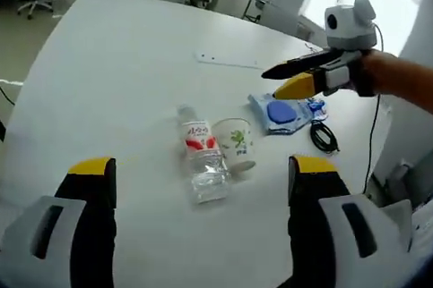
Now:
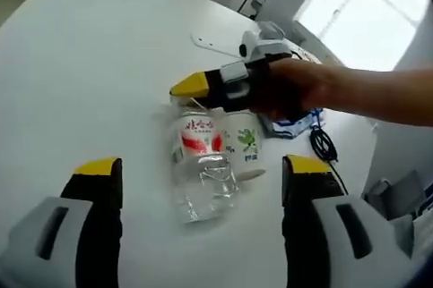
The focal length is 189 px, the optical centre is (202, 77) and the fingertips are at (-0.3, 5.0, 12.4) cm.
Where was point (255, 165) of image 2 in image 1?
[244, 158]
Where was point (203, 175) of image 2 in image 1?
[207, 167]
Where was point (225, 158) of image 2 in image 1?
[222, 154]
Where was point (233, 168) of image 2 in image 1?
[226, 161]
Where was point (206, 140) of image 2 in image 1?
[202, 141]
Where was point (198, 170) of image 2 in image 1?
[200, 163]
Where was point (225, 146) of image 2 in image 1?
[221, 144]
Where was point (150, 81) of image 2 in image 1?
[161, 99]
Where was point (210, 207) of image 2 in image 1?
[212, 191]
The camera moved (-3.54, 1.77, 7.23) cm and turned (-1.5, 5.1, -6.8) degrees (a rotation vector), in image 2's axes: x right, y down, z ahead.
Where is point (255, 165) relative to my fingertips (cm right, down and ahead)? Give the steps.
In image 1: (244, 158)
Lens distortion: large, but it mostly cancels out here
Without the rotation = (244, 158) rotated by (1.5, -5.1, 6.8) degrees = (217, 154)
Parallax in x = 217 - 255 = -38 px
Pixels from centre = 217 - 202 = 15 px
Depth = (focal length * move right - pixels from centre * move ahead) / parallax = (189 * (-3.54) - 15 * 7.23) / (-38) = (-669.06 - 108.45) / (-38) = -777.51 / (-38) = 20.5 cm
Right of the camera: about 6.3 cm
Down from the camera: about 10.8 cm
From the fingertips = (right, down, depth) - fingertips = (6.3, 10.8, 20.5) - (-0.3, 5.0, 12.4) = (6.6, 5.8, 8.1) cm
Between the fingers? no
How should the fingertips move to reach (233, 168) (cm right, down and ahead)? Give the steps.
In image 1: (226, 161)
Lens distortion: large, but it mostly cancels out here
Without the rotation = (226, 161) rotated by (1.5, -5.1, 6.8) degrees = (199, 156)
Parallax in x = 199 - 233 = -34 px
Pixels from centre = 199 - 202 = -3 px
Depth = (focal length * move right - pixels from centre * move ahead) / parallax = (189 * (-3.54) - (-3) * 7.23) / (-34) = (-669.06 - (-21.69)) / (-34) = -647.37 / (-34) = 19.0 cm
Right of the camera: about 3.4 cm
Down from the camera: about 10.2 cm
From the fingertips = (right, down, depth) - fingertips = (3.4, 10.2, 19.0) - (-0.3, 5.0, 12.4) = (3.7, 5.2, 6.6) cm
Between the fingers? no
